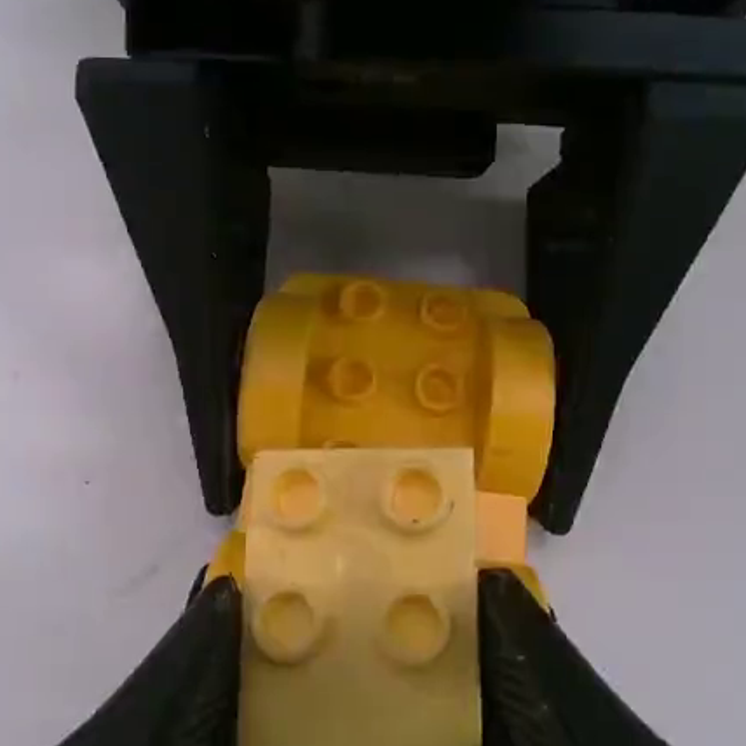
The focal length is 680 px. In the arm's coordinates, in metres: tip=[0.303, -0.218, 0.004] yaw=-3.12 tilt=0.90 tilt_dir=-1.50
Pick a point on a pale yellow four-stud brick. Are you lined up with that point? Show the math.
Pale yellow four-stud brick: at (358, 691)
Spot straight below the gripper: (361, 610)
Error right in the picture ~ 0.000 m
Error up in the picture ~ -0.010 m
Picture right, in the arm's axes = (cos(yaw), sin(yaw)) = (cos(-3.12), sin(-3.12)) = (-1.000, -0.022)
Picture up, in the arm's axes = (-sin(yaw), cos(yaw)) = (0.022, -1.000)
Move = error right * picture right + error up * picture up = 0.000 * (-1.000, -0.022) + (-0.010) * (0.022, -1.000) = (0.000, 0.010) m
Goal = tip + move = (0.303, -0.218) + (0.000, 0.010) = (0.303, -0.208) m
Length of the move = sqrt(0.000**2 + 0.010**2) = 0.010 m
Lined up (within 0.02 m)? 0.010 < 0.02, so yes
